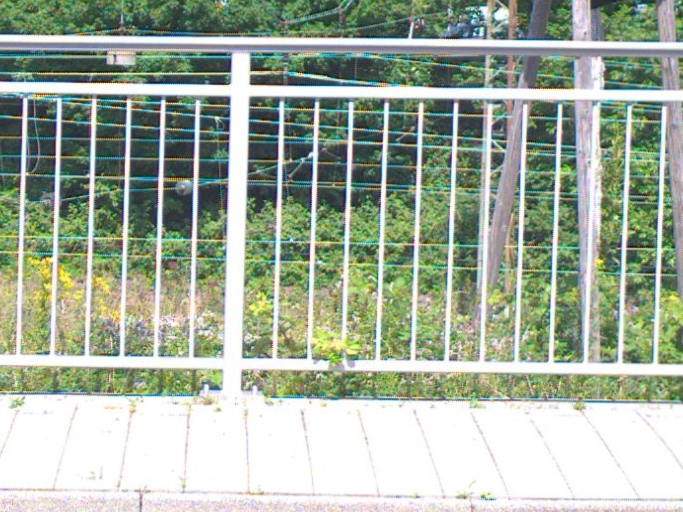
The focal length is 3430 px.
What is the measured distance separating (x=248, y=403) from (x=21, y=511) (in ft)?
5.50

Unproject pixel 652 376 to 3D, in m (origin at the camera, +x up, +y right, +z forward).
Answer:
(-0.46, 1.20, 13.33)

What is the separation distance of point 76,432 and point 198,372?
1673 mm

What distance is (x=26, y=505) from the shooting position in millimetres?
10329

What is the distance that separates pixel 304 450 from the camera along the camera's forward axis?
1081 centimetres

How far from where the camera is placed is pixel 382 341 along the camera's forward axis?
12714 mm

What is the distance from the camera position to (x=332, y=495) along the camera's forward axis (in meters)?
10.3

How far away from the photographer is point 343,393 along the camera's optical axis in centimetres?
1213

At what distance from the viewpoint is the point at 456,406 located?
11815mm

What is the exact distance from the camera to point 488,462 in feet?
35.3

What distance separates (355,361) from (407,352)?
0.68 m

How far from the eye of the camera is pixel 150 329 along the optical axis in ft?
42.8

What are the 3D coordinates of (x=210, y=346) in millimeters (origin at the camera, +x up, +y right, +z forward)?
(-328, -478, 12486)

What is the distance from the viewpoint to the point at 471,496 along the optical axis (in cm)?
1035

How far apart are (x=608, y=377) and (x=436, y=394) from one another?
0.93 meters

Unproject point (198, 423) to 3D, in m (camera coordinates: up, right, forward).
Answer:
(-0.55, -0.47, 11.25)
